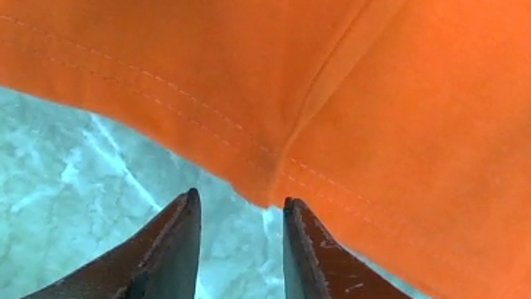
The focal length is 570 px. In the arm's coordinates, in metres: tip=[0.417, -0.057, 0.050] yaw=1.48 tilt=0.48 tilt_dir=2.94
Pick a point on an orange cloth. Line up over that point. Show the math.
Orange cloth: pixel (432, 15)
Going straight down, the gripper lands at: (239, 155)
Gap right in the image ≈ 0.057 m
Gap up in the image ≈ 0.043 m
Image right, in the arm's axes = (cos(yaw), sin(yaw)) = (cos(1.48), sin(1.48)) = (0.091, 0.996)
Image up, in the arm's axes = (-sin(yaw), cos(yaw)) = (-0.996, 0.091)
Move = gap right × image right + gap up × image up = 0.057 × (0.091, 0.996) + 0.043 × (-0.996, 0.091) = (-0.038, 0.061) m
Goal = tip + move = (0.417, -0.057) + (-0.038, 0.061) = (0.379, 0.004) m
Length of the move = √((-0.038)² + 0.061²) = 0.072 m
Lined up before the move (within 0.02 m)? 0.072 ≥ 0.02, so no
